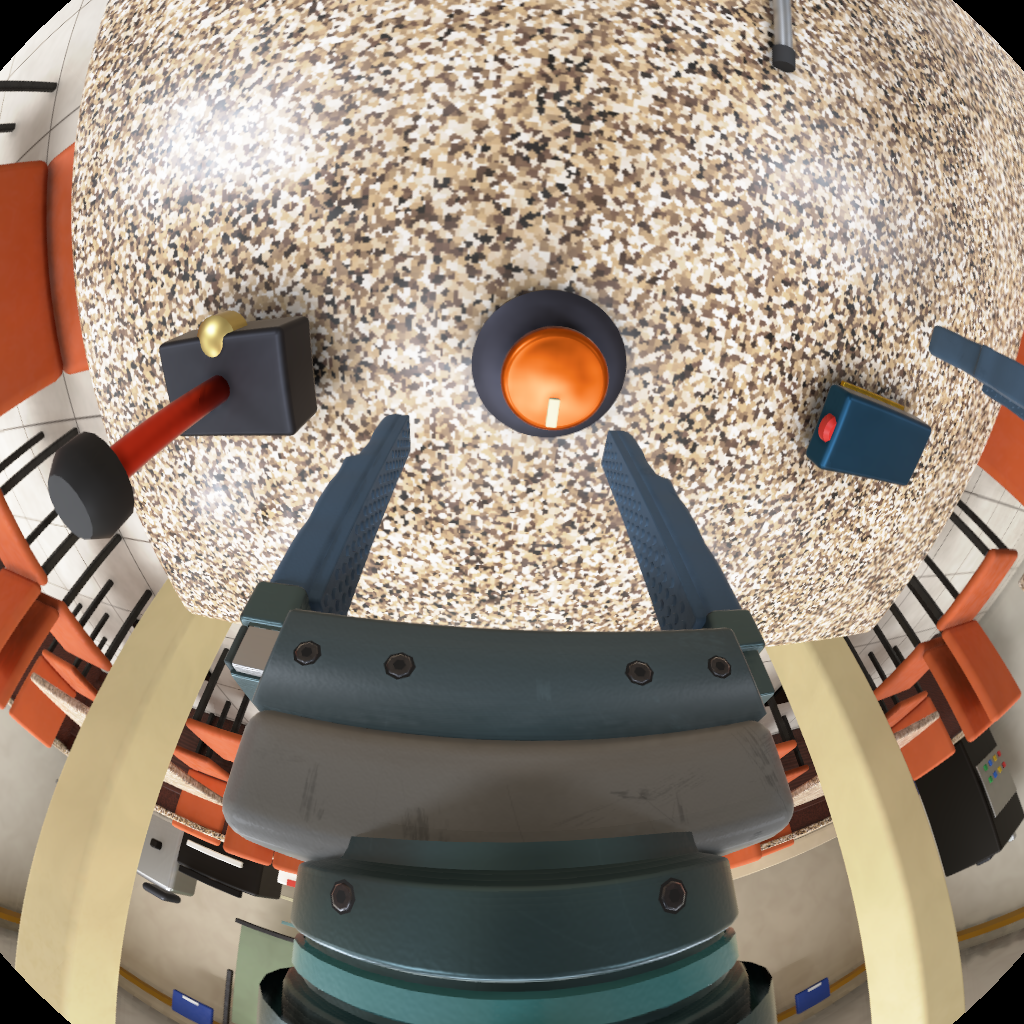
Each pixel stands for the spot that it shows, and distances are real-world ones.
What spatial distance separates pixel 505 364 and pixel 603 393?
52 millimetres

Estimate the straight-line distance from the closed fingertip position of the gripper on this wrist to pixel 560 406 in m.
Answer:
0.053

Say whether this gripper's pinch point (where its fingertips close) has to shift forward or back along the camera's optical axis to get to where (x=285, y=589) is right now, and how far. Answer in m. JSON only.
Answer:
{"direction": "back", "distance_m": 0.091}

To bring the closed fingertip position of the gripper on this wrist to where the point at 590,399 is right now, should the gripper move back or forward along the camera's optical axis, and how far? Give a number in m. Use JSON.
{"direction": "forward", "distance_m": 0.037}

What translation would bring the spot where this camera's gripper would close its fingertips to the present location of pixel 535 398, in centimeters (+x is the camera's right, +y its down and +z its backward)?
(1.3, -2.8, -3.7)

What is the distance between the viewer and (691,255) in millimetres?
185

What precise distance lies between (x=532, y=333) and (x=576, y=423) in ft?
0.175

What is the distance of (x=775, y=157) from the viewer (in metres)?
0.139

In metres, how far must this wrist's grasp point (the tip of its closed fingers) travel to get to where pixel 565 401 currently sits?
0.055

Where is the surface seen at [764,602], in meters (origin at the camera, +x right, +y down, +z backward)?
(0.262, 0.094, -0.359)

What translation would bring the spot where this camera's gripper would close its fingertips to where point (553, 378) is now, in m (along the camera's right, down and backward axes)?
(0.022, -0.037, -0.030)

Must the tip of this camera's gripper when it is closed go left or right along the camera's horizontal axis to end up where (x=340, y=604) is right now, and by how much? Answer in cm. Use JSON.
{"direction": "left", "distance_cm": 3.9}

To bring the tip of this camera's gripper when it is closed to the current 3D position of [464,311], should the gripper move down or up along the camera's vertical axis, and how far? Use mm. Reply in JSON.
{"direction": "up", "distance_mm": 82}

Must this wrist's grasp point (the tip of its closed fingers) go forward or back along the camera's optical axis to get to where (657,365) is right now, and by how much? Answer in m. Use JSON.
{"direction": "forward", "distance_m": 0.060}

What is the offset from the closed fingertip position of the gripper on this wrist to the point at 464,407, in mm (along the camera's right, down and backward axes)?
(-27, -34, -76)

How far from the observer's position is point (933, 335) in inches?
4.69

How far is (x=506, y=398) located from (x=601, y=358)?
0.172ft

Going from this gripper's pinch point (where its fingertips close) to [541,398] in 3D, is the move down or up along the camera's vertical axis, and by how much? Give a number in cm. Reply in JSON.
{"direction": "up", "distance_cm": 2.8}

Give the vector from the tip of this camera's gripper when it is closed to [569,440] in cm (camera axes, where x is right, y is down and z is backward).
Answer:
(3.8, -1.6, -9.0)

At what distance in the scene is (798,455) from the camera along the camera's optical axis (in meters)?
0.260
